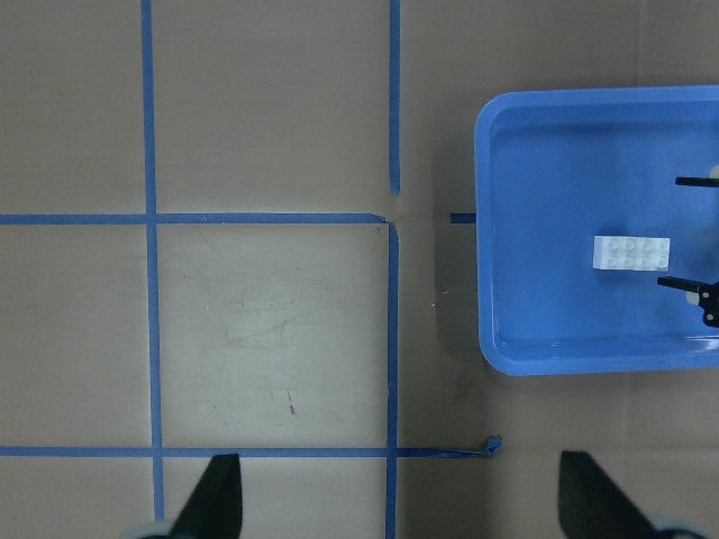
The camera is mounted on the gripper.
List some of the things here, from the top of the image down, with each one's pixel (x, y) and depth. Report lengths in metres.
1. blue plastic tray: [557, 171], 0.515 m
2. white toy brick: [610, 252], 0.502 m

